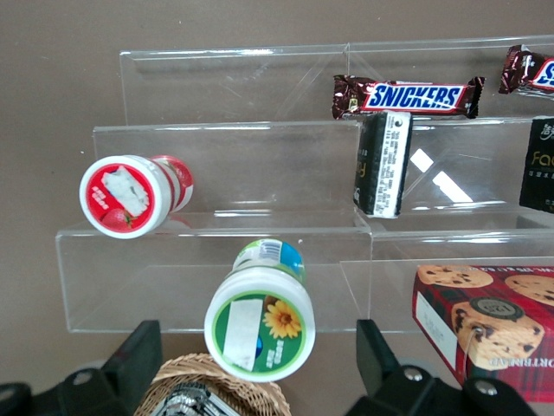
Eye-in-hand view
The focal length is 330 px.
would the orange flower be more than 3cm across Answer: No
